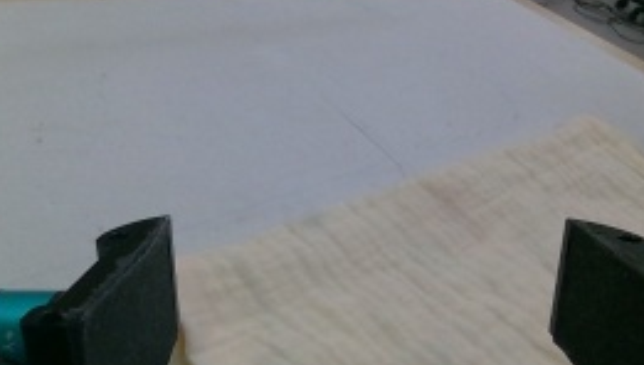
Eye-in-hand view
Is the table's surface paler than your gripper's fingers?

Yes

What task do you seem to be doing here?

Perhaps handling or folding a cloth

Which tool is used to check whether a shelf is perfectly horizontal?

A spirit level

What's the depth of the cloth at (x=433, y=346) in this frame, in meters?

Estimated at 0.188 metres.

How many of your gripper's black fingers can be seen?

Two

